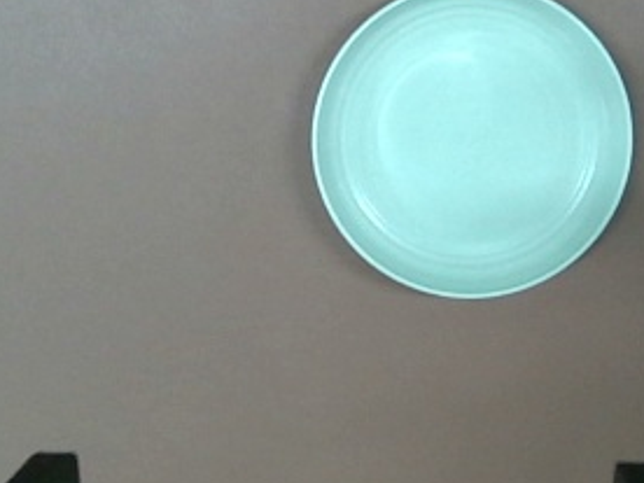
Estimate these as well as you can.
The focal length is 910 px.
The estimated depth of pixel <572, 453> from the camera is 571 mm.
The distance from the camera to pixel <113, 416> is 600 mm.
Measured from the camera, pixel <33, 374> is 600 mm away.
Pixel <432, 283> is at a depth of 544 mm.
